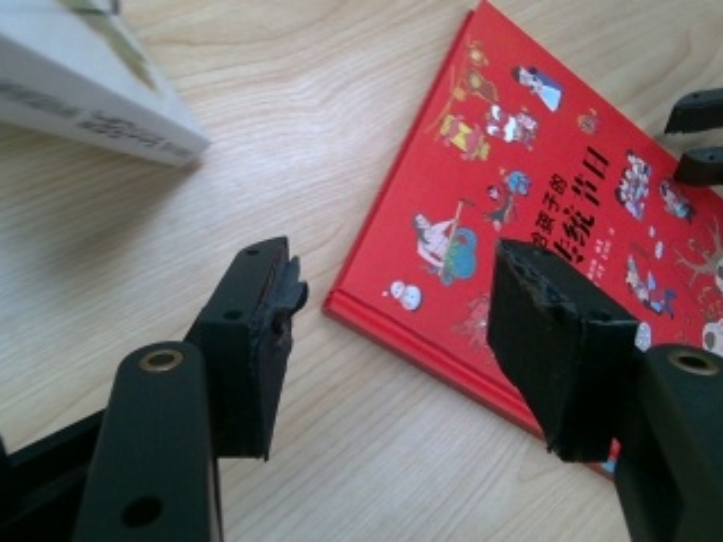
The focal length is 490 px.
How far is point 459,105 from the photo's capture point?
8.67 inches

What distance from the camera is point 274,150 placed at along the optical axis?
0.629ft

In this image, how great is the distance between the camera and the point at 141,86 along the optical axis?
0.414 ft

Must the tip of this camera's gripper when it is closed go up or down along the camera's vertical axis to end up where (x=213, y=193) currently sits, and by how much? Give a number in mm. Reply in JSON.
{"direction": "up", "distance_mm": 31}

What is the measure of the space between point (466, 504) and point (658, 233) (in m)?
0.171

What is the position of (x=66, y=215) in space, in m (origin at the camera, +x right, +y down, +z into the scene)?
(-0.097, -0.018, 0.157)

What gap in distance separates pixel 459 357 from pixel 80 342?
0.444 ft

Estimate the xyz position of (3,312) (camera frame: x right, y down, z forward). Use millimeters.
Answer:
(-109, 13, 145)

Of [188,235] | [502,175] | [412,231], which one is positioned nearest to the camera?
[188,235]

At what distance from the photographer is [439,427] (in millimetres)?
197

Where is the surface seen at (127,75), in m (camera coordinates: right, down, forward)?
(-0.059, -0.049, 0.121)

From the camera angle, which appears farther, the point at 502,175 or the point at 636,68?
the point at 636,68

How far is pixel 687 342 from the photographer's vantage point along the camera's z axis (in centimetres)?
25.1

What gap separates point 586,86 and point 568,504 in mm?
205

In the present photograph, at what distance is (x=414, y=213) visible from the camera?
0.199m

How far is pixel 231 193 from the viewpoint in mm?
181

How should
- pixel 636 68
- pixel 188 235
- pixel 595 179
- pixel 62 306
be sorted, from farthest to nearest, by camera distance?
pixel 636 68
pixel 595 179
pixel 188 235
pixel 62 306

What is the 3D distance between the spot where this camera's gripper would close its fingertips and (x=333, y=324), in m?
0.080

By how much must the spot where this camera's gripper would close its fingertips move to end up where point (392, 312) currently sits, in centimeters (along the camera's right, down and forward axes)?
(0.6, 1.4, 7.4)

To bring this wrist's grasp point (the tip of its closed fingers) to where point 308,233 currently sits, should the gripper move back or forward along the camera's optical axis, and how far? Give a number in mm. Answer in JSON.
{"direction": "forward", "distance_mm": 79}

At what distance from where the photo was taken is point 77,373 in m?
0.150

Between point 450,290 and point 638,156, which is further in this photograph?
point 638,156

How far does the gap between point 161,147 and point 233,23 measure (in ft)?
0.267

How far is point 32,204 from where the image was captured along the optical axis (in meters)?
0.154

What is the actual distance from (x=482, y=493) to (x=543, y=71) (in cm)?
20.1

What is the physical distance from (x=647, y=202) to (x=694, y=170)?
1.06 inches

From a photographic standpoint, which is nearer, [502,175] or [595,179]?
[502,175]
